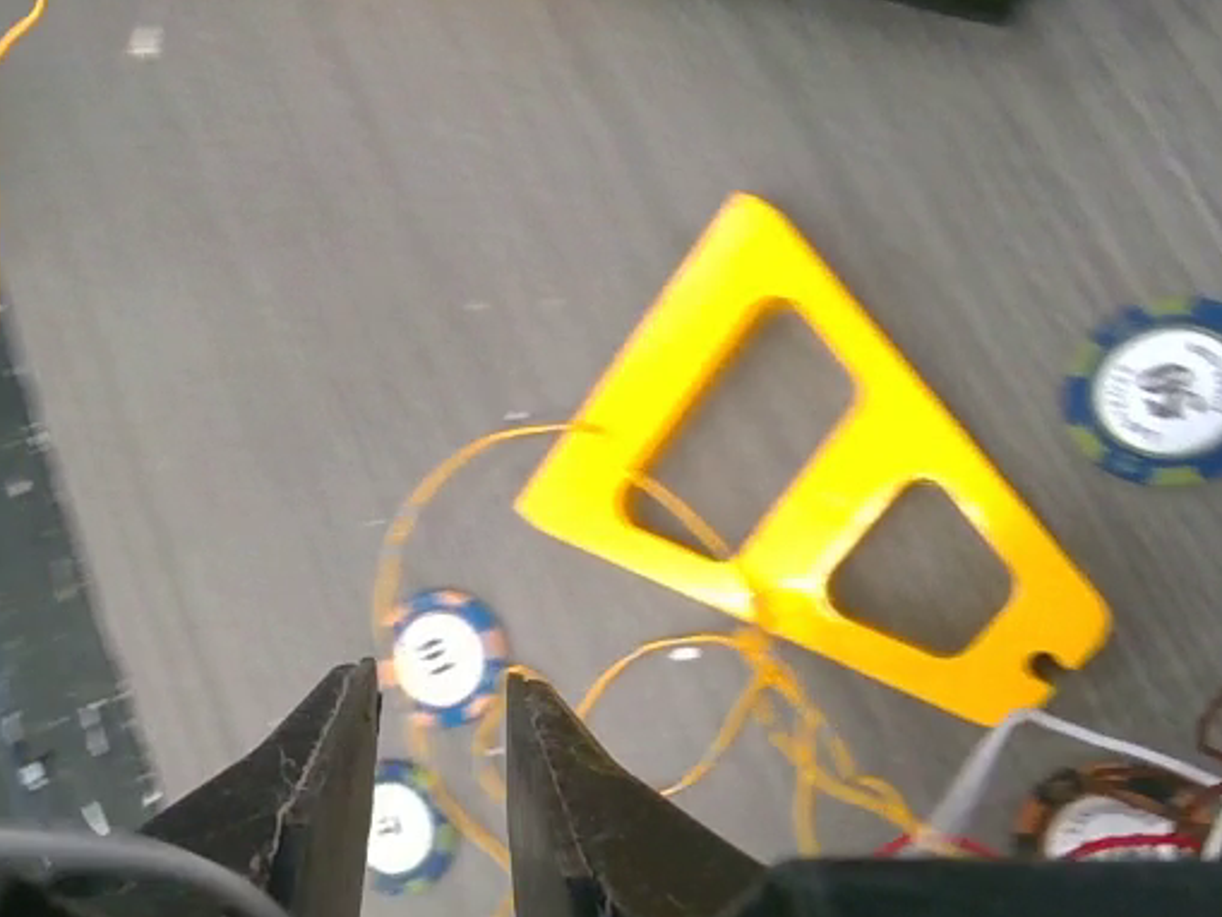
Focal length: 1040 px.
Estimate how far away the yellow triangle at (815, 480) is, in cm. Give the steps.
Real span ~ 12.4 cm
Edges: (625, 347), (1078, 664)
Span in the image = sqrt((1078 - 625)**2 + (664 - 347)**2) = 553 px
Depth = focal length * real span / span in the image = 1040 * 12.4 / 553 = 23.3 cm
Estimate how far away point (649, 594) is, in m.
0.28
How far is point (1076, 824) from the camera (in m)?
0.23
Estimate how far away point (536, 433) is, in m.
0.29
